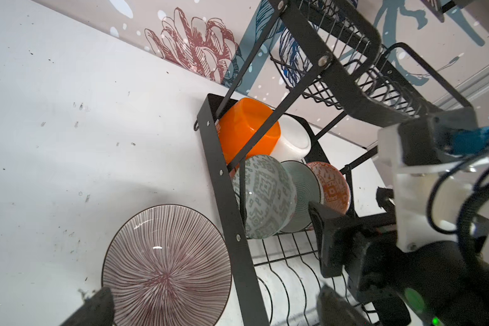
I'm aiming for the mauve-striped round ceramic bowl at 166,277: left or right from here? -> Left, I think.
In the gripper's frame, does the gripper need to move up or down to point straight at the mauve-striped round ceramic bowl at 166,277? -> Go down.
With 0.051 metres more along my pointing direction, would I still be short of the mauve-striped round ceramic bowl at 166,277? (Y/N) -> Y
